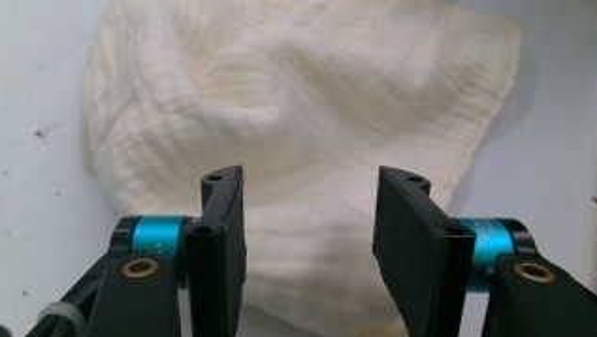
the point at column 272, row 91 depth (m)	0.19
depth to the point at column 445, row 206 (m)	0.19
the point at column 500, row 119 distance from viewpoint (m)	0.23
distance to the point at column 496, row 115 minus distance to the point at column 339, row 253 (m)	0.09
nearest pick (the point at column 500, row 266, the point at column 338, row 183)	point at column 500, row 266
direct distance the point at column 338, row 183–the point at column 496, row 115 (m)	0.10
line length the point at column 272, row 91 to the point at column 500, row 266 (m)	0.14
